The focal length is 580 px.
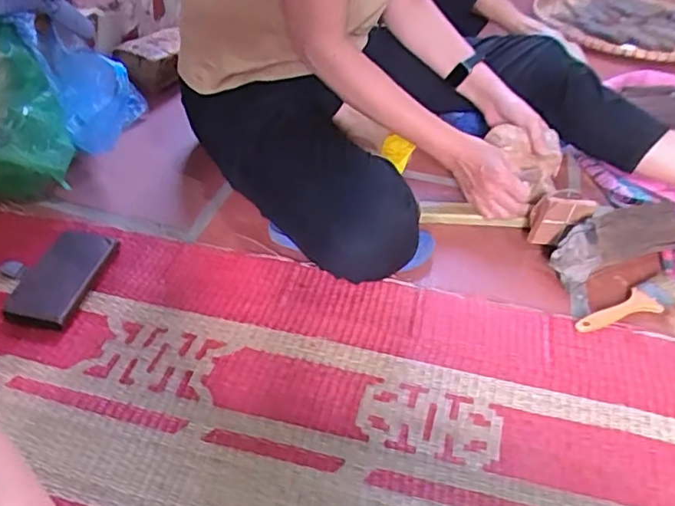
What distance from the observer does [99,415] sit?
577 mm

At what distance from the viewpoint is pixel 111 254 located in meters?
0.729

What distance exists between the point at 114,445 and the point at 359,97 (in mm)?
498

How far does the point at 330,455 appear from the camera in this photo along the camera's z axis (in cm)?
56.8

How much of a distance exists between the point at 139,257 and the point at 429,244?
37.8 centimetres

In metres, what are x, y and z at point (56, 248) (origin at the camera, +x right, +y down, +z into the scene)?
(-0.360, -0.006, 0.728)

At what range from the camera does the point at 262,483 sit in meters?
0.539

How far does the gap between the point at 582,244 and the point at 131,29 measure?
0.851 metres

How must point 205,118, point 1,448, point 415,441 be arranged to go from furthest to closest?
point 205,118 → point 415,441 → point 1,448

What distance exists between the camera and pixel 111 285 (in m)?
0.706

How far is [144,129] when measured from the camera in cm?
94.8

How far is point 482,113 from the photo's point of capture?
922 millimetres

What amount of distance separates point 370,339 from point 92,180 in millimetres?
495

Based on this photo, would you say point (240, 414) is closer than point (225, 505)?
No

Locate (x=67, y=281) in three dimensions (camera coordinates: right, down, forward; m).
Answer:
(-0.328, 0.035, 0.688)

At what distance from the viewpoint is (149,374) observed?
2.029 feet

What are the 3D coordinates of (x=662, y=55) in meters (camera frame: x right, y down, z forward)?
(0.678, -0.414, 1.259)

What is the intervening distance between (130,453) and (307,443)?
0.560ft

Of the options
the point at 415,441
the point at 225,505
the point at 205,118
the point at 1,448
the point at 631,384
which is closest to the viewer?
the point at 1,448

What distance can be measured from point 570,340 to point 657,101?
2.140 feet

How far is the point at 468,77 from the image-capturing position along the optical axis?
87.7 cm

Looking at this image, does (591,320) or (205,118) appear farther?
(205,118)
